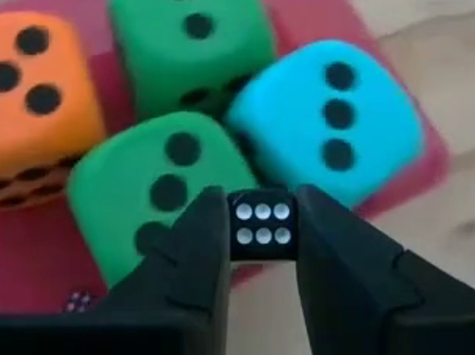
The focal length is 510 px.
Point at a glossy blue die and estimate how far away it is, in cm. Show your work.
Pixel: (323, 117)
Edge pixels: (277, 62), (377, 187)
Size in the image = sqrt((377 - 277)**2 + (187 - 62)**2) = 160 px
Real size ~ 7.8 cm
Distance from the camera = focal length * real size / size in the image = 510 * 7.8 / 160 = 24.9 cm
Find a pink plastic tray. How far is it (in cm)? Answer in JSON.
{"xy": [8, 263], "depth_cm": 28.3}
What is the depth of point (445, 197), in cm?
32.7
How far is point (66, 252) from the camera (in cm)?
28.8
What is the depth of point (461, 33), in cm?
38.2
